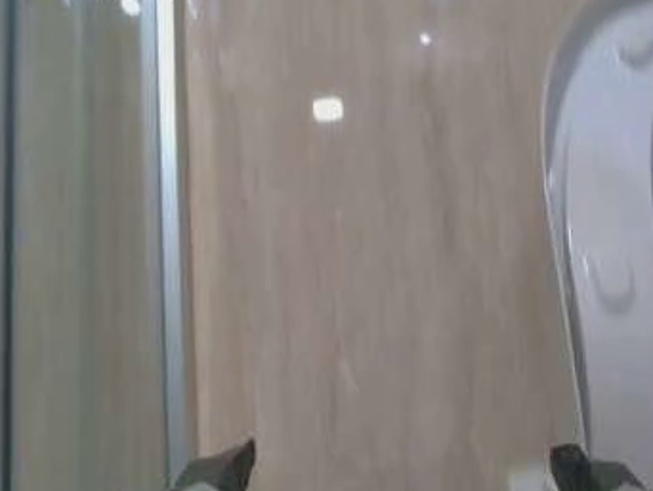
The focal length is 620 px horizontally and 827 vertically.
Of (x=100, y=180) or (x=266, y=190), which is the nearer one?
(x=100, y=180)

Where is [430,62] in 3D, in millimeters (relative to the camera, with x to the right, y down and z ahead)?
(148, -197, 888)

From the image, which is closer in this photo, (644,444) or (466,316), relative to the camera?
(644,444)

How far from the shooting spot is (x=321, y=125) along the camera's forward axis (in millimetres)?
867

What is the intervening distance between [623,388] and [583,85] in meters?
0.261

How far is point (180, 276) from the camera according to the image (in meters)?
0.789

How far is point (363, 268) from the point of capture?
0.820m

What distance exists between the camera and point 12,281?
459 mm

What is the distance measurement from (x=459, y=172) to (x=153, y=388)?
44.8cm

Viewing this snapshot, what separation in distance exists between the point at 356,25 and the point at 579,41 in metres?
0.354

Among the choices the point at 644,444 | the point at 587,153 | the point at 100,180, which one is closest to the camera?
the point at 644,444

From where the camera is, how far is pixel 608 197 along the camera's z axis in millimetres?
521

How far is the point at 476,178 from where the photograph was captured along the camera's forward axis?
0.847 metres

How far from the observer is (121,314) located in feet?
2.310

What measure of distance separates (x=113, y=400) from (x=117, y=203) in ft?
0.541

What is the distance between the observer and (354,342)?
79.7cm

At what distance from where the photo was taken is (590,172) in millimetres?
534

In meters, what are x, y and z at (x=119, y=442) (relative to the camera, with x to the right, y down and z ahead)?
(-0.223, 0.159, 0.679)

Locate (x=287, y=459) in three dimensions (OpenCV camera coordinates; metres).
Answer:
(-0.050, 0.199, 0.766)

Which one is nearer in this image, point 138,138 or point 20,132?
point 20,132

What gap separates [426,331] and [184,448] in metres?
0.322

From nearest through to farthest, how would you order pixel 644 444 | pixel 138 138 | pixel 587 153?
pixel 644 444 < pixel 587 153 < pixel 138 138

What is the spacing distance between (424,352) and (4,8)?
532 mm
